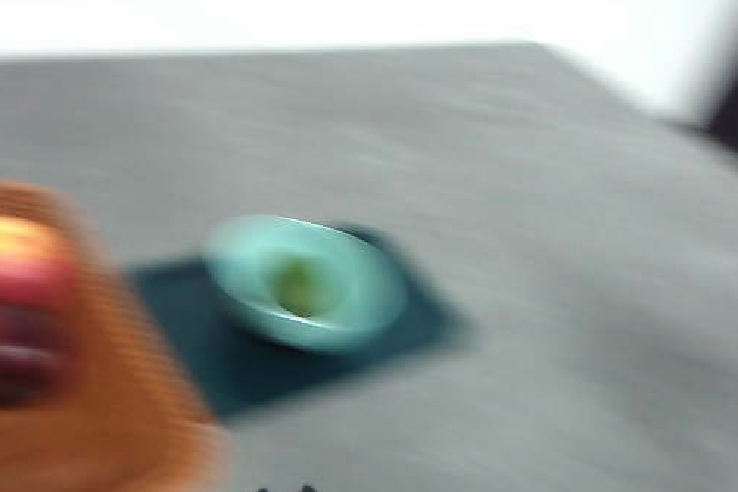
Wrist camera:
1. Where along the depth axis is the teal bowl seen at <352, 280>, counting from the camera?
~54.5 centimeters
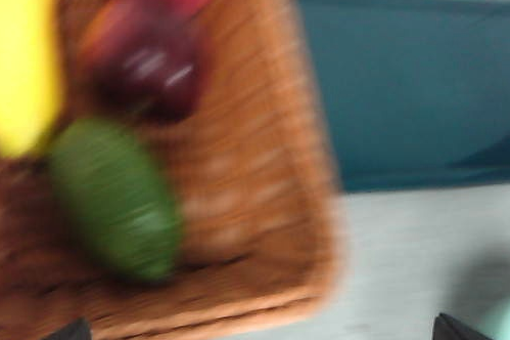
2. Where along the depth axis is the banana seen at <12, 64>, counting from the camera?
~23.4 centimeters
